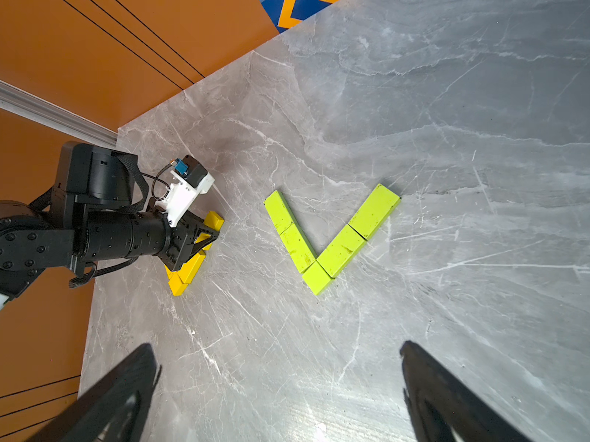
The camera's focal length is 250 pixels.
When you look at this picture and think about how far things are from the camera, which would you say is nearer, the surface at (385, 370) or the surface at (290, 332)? The nearer one is the surface at (385, 370).
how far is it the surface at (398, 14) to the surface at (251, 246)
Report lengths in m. Roughly 0.386 meters.
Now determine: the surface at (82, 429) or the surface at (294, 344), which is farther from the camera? It would be the surface at (294, 344).
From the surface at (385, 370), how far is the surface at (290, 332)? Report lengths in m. About 0.124 meters apart.
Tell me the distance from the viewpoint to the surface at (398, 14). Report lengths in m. The depth is 0.359 meters.
